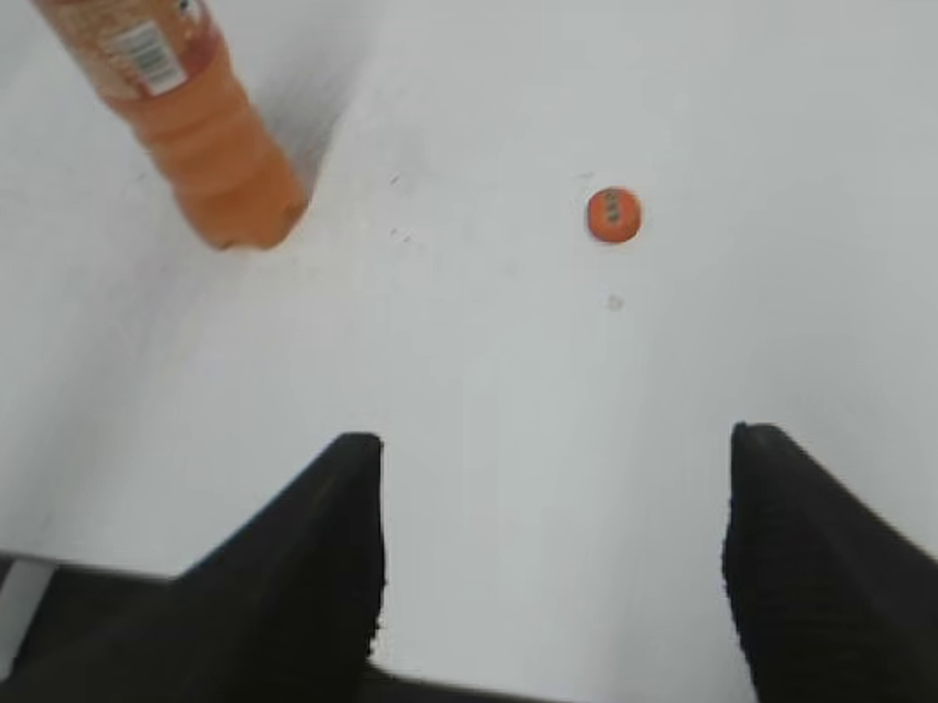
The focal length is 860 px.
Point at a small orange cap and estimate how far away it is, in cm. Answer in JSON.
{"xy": [614, 209], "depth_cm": 45.8}
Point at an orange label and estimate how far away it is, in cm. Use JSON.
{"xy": [142, 37], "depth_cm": 35.8}
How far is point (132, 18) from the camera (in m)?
0.35
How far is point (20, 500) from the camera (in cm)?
40.9
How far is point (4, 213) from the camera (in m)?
0.50
